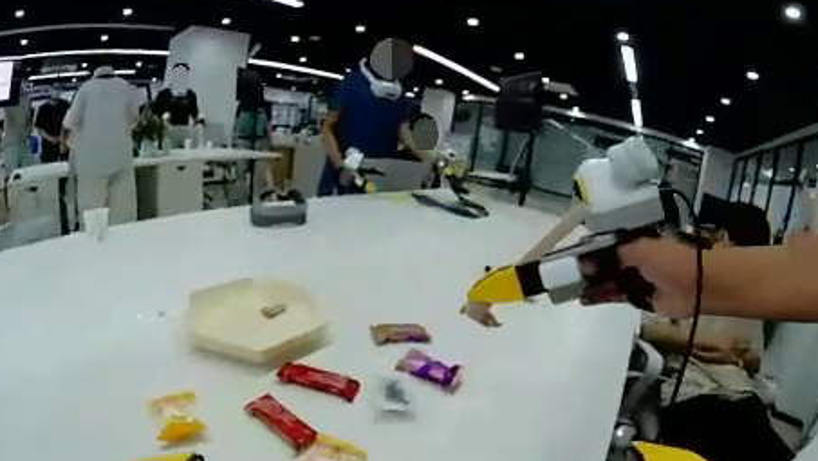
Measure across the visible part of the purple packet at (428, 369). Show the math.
Real size ~ 8.3 cm
Edges: (400, 360), (461, 381)
Apparent size = sqrt((461 - 400)**2 + (381 - 360)**2) = 65 px
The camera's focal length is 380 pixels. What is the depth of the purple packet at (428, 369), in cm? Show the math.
Distance = focal length * real size / apparent size = 380 * 8.3 / 65 = 48.5 cm
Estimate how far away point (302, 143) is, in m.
4.643
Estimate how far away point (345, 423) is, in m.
0.375
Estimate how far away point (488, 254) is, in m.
1.048
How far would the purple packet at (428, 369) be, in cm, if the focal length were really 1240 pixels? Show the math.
Distance = focal length * real size / apparent size = 1240 * 8.3 / 65 = 158.3 cm
